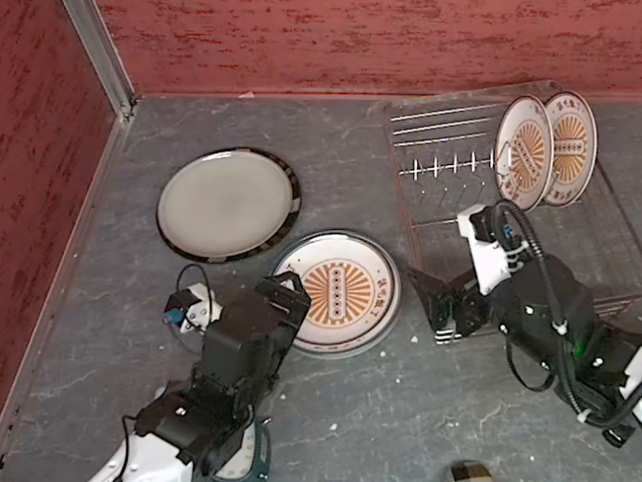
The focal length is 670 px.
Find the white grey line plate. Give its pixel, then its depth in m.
(232, 203), 1.057 m
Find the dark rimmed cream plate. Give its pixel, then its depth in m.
(220, 205), 1.056 m
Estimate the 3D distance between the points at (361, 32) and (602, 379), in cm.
73.4
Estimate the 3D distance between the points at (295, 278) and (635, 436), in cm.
48.4
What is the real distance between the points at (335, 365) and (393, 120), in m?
0.40
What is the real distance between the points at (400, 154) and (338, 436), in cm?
47.7
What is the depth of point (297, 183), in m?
1.09
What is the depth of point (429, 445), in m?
0.85
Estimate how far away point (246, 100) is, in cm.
126.1
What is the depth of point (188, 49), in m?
1.20
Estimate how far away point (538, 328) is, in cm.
65.0
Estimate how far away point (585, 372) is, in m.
0.65
